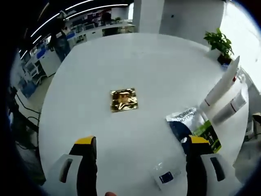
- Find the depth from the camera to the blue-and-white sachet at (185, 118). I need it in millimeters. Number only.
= 178
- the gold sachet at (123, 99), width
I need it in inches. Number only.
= 2.4
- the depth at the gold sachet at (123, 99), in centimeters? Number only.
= 20.4
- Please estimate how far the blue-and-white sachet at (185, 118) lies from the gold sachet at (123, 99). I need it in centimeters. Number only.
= 15.3
